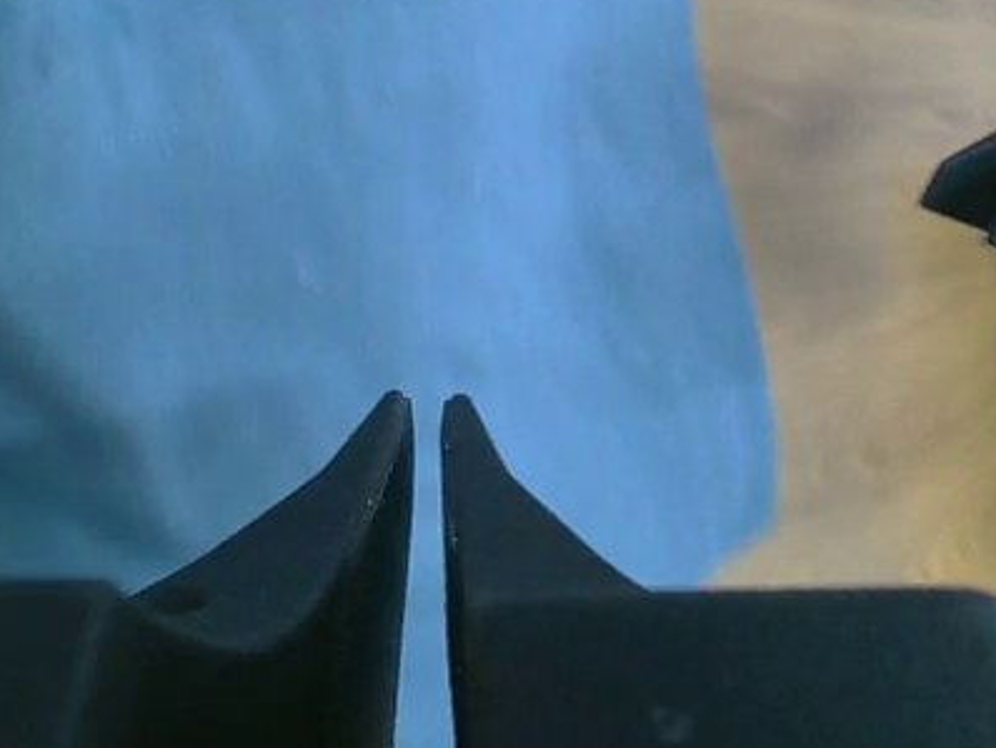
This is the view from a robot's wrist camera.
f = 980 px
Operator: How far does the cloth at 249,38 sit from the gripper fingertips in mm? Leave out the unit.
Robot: 109
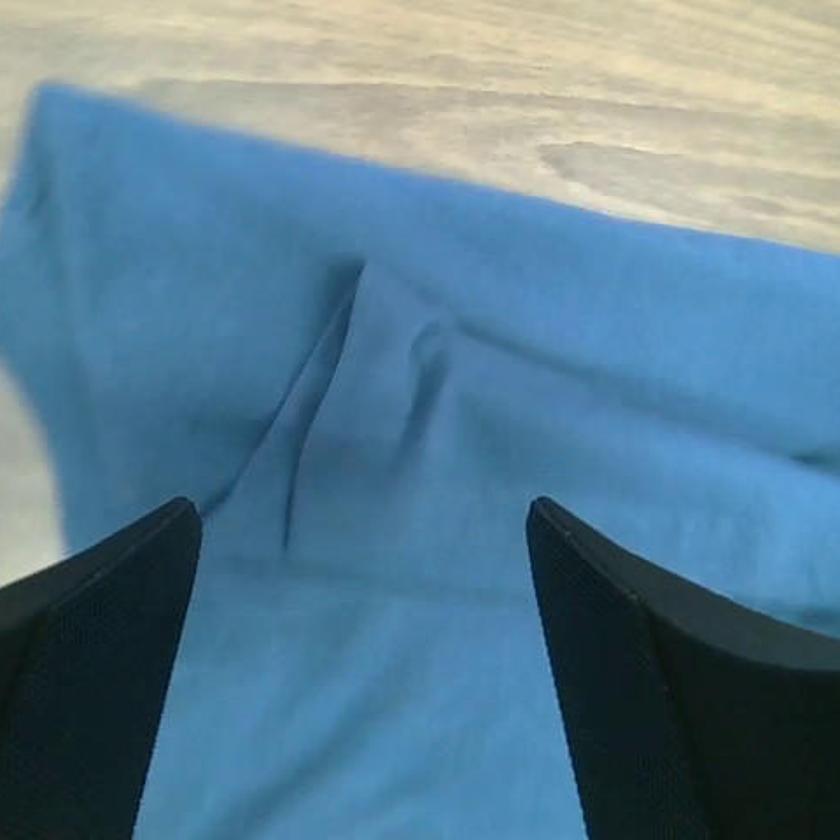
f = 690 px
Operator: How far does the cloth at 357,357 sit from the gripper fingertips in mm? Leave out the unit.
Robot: 71
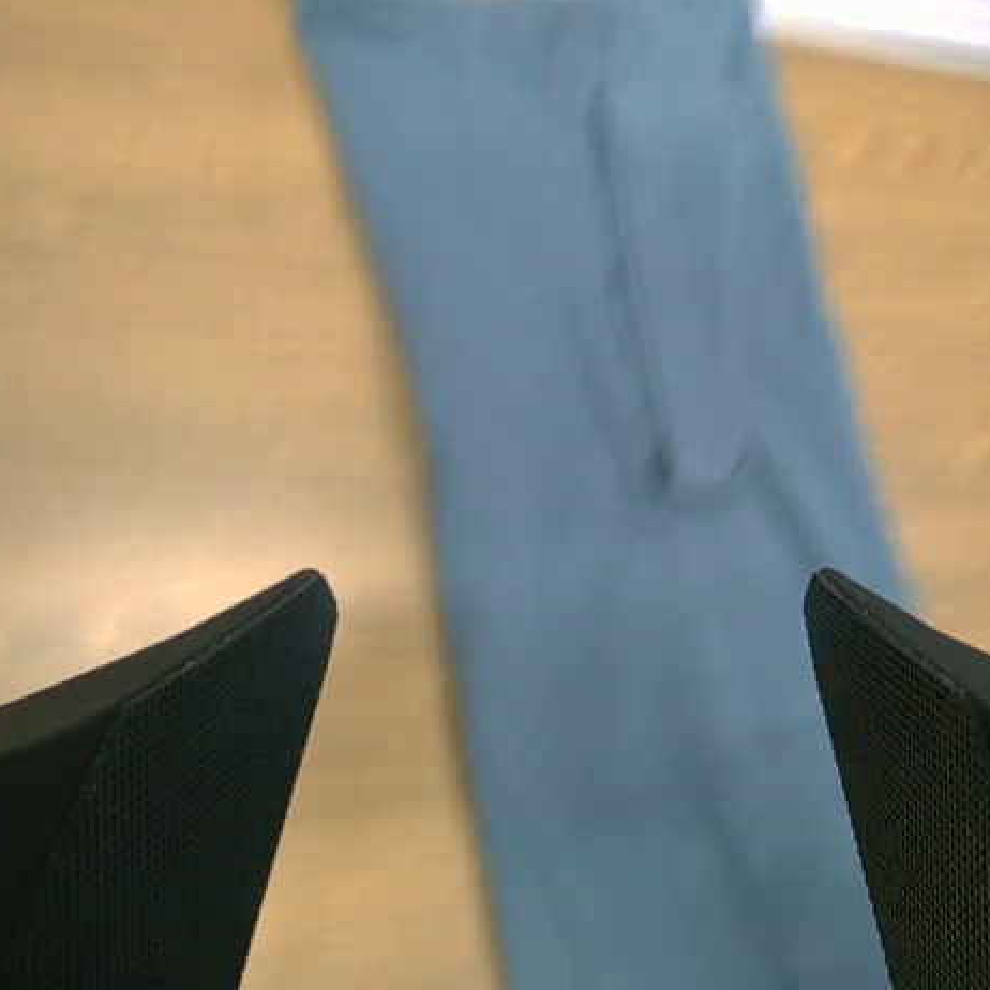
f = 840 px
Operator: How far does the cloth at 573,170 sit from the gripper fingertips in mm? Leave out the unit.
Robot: 297
